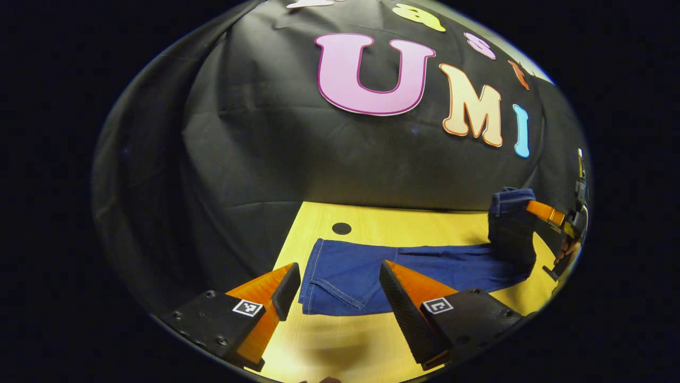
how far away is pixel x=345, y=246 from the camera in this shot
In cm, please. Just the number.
38.8
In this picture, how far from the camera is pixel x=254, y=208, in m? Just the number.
0.552
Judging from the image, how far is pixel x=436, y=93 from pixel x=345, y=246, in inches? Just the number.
21.0
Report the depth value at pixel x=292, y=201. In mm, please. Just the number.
564
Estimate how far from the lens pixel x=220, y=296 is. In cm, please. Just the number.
6.1
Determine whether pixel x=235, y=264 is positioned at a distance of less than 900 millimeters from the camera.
Yes.
